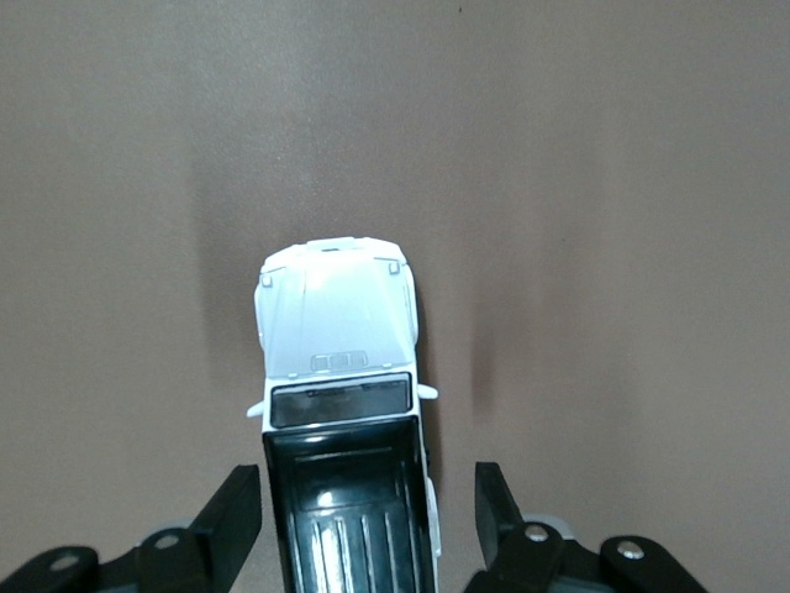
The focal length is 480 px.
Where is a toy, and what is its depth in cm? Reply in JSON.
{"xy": [336, 302], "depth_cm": 13.8}
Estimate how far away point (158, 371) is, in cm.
17.3
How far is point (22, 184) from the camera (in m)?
0.16
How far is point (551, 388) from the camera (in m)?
0.18
